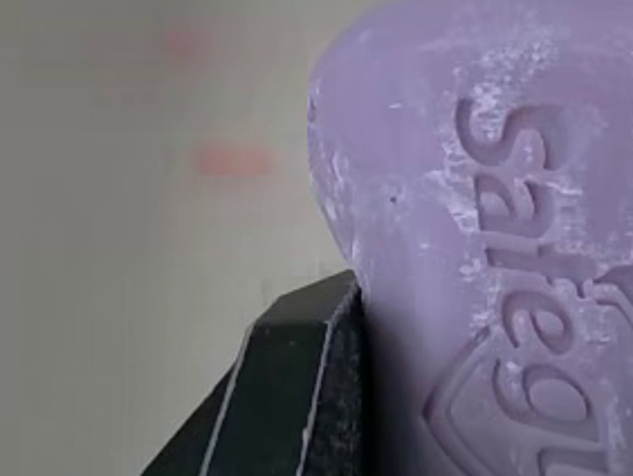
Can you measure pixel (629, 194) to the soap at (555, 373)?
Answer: 1.8 cm
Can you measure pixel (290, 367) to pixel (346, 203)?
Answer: 2.6 cm
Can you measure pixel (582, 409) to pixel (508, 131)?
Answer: 2.7 cm
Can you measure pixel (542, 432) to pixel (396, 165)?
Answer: 3.0 cm
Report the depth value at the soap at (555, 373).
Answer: 7.5 cm
